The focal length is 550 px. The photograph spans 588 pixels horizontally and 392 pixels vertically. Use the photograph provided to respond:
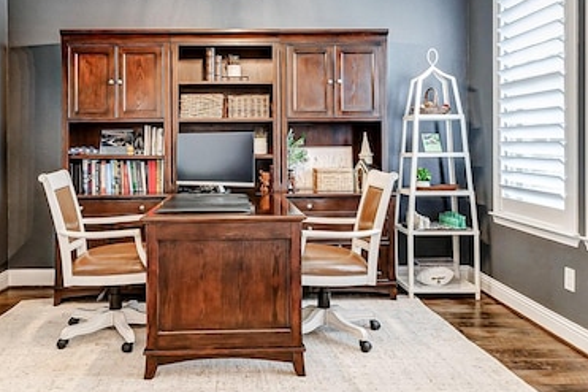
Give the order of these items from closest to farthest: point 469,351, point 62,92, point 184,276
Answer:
point 184,276 → point 469,351 → point 62,92

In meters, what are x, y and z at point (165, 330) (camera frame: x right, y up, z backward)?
(-0.61, -0.63, -2.61)

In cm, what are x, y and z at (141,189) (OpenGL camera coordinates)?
(-114, 5, -401)

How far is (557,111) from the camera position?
3.20 meters

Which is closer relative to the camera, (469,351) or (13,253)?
(469,351)

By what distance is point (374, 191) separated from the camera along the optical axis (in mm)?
3288

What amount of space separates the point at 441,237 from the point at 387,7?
6.27 ft

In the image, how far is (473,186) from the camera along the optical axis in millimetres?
4353

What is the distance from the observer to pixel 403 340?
3207 millimetres

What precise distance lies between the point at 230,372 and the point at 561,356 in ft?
5.72

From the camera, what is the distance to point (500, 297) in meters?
4.05

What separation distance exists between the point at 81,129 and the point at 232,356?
242cm

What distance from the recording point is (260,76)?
4287 millimetres

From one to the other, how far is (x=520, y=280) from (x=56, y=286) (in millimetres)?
3161

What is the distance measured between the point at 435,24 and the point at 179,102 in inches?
84.9

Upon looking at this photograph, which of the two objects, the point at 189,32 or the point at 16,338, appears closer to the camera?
the point at 16,338

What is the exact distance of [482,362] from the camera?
115 inches

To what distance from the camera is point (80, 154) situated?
3927 millimetres

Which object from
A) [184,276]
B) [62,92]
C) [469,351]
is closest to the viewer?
[184,276]

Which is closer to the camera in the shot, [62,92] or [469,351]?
[469,351]

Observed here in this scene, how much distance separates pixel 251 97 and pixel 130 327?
6.07 ft

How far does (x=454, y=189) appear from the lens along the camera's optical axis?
4162mm

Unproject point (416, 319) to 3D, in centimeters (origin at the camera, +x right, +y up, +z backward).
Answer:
(76, -77, -360)
